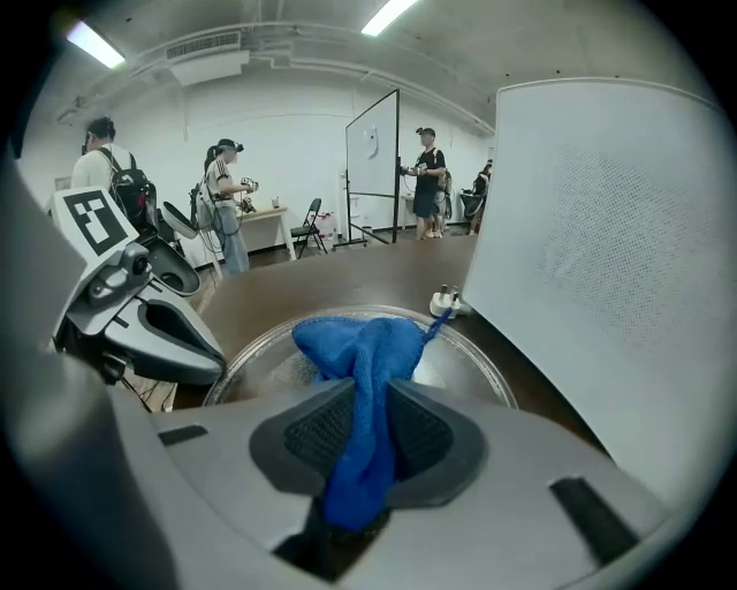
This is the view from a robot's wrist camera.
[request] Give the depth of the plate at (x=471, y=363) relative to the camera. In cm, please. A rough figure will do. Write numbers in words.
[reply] Fourteen centimetres.
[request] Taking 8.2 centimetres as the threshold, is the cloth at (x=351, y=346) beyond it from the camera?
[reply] Yes.
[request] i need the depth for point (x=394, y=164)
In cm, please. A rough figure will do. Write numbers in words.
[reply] One hundred twenty-two centimetres.
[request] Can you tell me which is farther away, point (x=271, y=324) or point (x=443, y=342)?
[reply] Point (x=271, y=324).
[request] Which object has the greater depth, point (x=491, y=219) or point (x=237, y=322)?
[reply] Point (x=237, y=322).
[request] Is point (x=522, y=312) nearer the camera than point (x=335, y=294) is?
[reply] Yes.
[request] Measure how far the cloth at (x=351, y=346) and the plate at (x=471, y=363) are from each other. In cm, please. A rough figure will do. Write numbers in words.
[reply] Eleven centimetres.
